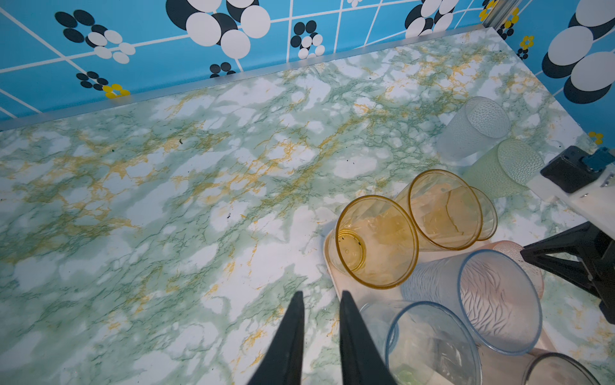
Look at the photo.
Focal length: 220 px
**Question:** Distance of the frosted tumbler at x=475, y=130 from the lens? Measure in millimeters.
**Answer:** About 336 millimeters.

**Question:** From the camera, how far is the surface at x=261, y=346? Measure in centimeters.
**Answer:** It's 28.5 centimeters away.

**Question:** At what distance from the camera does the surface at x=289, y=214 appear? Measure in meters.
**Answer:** Roughly 0.353 meters from the viewpoint.

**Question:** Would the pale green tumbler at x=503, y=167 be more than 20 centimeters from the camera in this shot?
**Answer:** Yes.

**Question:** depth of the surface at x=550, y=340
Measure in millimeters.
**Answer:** 318 millimeters from the camera.

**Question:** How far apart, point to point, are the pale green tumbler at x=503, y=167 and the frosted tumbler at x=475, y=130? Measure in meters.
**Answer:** Somewhere around 0.064 meters.

